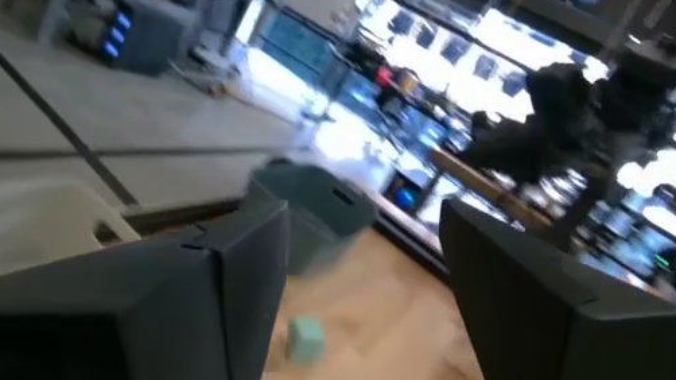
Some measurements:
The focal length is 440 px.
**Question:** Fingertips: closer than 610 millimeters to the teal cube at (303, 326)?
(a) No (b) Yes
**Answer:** (b) Yes

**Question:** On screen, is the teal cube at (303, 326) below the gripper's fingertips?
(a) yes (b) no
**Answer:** (a) yes

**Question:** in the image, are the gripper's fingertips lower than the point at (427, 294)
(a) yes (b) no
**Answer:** (b) no

